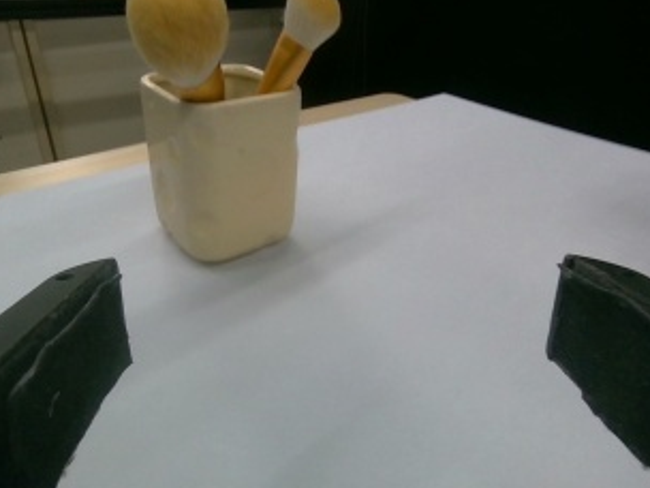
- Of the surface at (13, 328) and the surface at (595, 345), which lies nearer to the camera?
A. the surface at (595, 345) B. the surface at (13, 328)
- B. the surface at (13, 328)
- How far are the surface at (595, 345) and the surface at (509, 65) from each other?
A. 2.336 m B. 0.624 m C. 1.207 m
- C. 1.207 m
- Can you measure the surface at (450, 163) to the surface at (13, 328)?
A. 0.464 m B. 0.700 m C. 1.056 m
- A. 0.464 m
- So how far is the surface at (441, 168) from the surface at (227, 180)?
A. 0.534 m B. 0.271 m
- B. 0.271 m
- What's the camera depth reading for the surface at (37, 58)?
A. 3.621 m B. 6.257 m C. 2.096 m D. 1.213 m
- D. 1.213 m
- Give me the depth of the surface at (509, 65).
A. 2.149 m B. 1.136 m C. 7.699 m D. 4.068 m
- B. 1.136 m
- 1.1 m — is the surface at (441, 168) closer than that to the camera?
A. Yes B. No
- A. Yes
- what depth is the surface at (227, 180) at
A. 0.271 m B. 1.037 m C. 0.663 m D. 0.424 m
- A. 0.271 m
